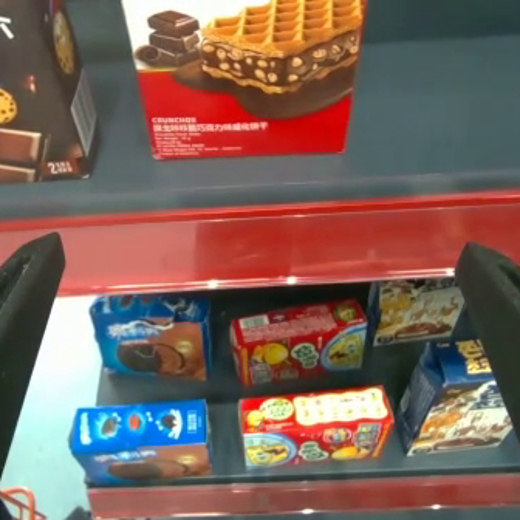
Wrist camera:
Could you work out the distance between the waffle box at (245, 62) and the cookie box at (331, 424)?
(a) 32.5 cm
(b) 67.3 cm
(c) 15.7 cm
a
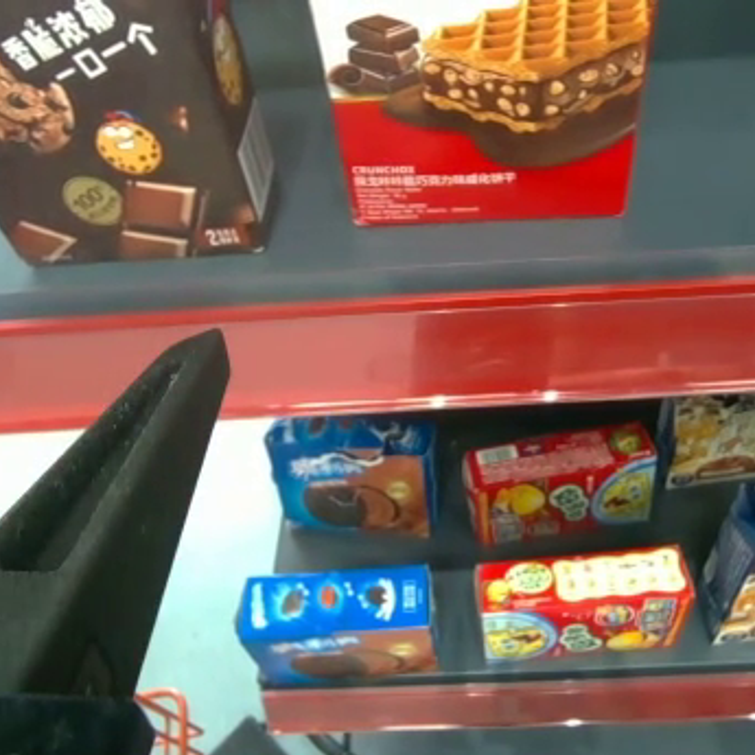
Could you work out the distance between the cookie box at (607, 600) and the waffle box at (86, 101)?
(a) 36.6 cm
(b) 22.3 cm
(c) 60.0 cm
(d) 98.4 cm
a
